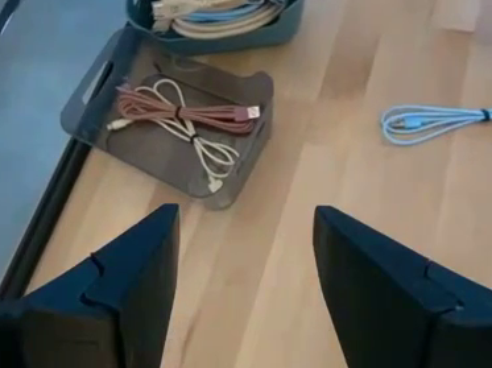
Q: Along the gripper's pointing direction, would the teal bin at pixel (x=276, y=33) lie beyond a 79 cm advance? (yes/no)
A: no
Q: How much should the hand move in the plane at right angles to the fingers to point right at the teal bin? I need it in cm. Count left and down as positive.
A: [-6.8, -1.4]
